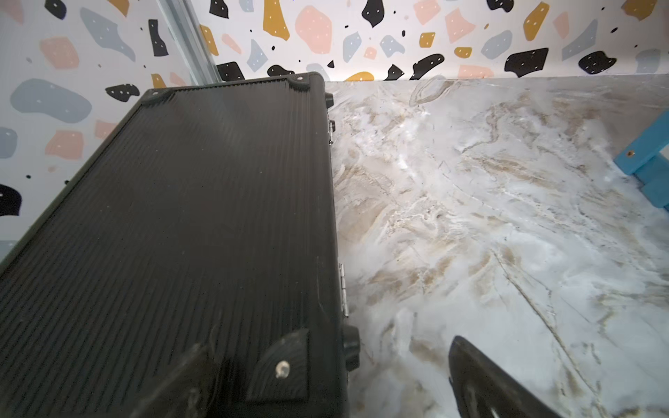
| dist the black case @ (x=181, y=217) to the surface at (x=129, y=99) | 31 centimeters. |
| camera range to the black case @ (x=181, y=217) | 15 centimeters. |
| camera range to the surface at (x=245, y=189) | 16 centimeters. |
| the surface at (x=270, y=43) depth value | 37 centimeters. |
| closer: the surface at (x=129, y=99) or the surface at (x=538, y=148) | The surface at (x=538, y=148). |
